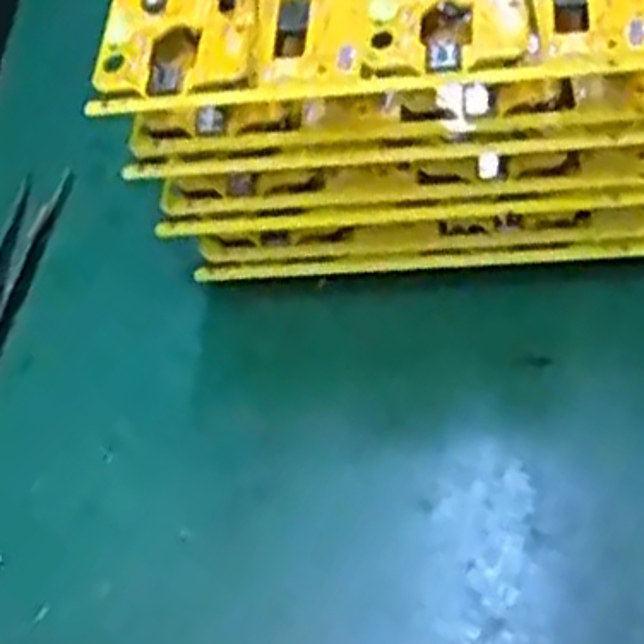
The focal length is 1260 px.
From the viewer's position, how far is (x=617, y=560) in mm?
336

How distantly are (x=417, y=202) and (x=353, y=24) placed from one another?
0.186ft

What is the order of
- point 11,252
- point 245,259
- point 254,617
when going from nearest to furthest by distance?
point 254,617
point 245,259
point 11,252

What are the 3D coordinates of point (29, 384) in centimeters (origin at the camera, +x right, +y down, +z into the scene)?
(-9.2, 2.0, 40.4)

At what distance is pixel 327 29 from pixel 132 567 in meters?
0.159

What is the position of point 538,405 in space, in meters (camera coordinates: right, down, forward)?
(0.063, 0.024, 0.364)

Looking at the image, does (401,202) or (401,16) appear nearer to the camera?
(401,16)

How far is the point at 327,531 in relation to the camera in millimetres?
353

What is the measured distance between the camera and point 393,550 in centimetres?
34.7

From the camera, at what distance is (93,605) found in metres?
0.355

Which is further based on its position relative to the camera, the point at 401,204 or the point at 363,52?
the point at 401,204

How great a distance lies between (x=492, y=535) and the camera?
0.346 m

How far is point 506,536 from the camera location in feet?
1.130

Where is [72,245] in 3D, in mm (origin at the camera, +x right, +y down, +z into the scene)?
(-84, -26, 426)

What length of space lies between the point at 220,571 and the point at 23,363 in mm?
104

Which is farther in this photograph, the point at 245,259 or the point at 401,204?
the point at 245,259

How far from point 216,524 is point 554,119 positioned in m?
0.148

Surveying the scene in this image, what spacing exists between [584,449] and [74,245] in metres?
0.183

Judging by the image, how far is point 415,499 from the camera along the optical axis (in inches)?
13.94

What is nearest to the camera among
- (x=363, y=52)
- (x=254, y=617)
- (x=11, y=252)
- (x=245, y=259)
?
(x=363, y=52)

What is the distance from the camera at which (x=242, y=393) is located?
1.245ft

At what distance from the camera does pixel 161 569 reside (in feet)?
1.168
